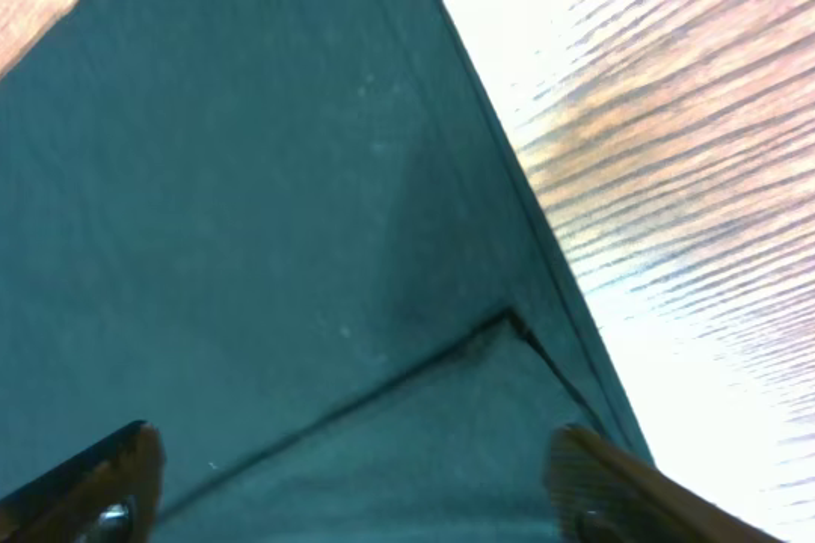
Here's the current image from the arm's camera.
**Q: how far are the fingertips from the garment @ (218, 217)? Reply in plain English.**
The straight-line distance between the gripper tips and the garment @ (218, 217) is 0.170 metres.

